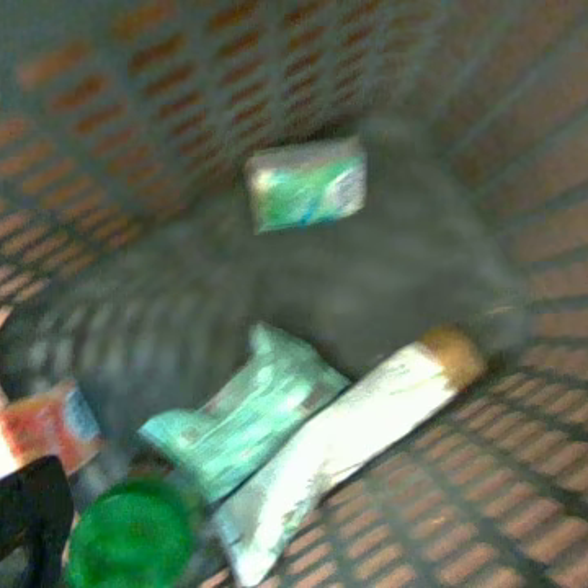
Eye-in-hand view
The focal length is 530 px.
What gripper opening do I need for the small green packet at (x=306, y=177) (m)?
0.057 m

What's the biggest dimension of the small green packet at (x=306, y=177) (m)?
0.082 m

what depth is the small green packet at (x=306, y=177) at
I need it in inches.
14.3 in

